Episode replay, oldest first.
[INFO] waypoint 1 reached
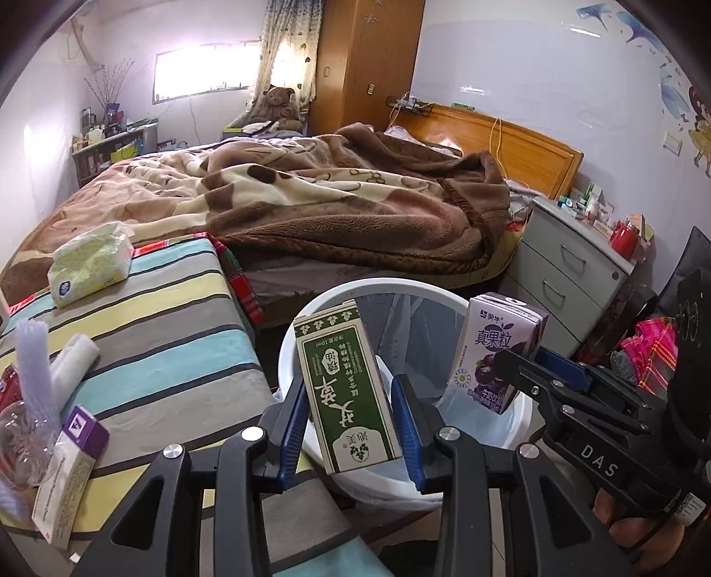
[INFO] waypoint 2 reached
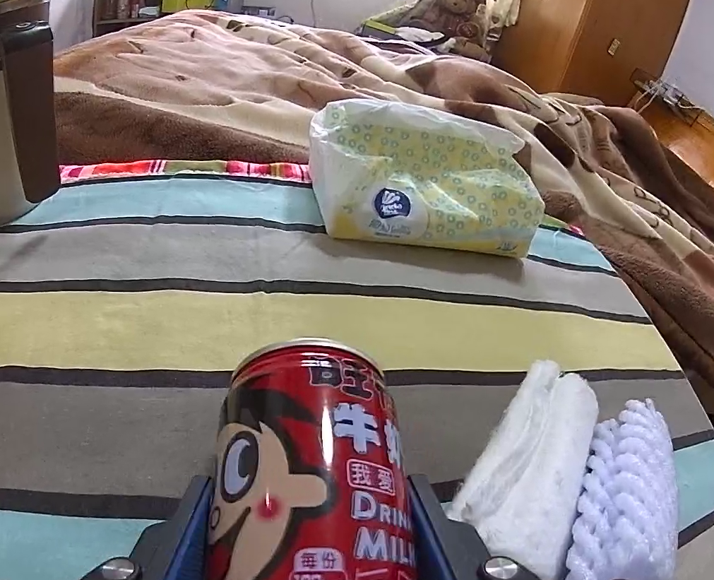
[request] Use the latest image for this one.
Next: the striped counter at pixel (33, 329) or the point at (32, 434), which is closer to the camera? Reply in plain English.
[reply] Of the point at (32, 434) and the striped counter at pixel (33, 329), the one nearer the lens is the point at (32, 434).
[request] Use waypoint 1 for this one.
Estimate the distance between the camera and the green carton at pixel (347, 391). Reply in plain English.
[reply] The green carton at pixel (347, 391) sits 104 mm from the camera.
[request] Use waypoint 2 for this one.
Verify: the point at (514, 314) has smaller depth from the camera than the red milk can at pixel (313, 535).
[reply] No.
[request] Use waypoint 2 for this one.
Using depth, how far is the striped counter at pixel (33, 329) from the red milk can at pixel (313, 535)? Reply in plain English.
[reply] A string stretched from the striped counter at pixel (33, 329) to the red milk can at pixel (313, 535) would measure 145 mm.
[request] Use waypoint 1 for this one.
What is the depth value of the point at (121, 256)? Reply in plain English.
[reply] Measured from the camera, the point at (121, 256) is 253 mm away.
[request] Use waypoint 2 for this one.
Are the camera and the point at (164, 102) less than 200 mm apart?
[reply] No.
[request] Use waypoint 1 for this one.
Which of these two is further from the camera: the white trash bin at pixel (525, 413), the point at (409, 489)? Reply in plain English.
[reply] Of the white trash bin at pixel (525, 413) and the point at (409, 489), the more distant from the viewpoint is the white trash bin at pixel (525, 413).
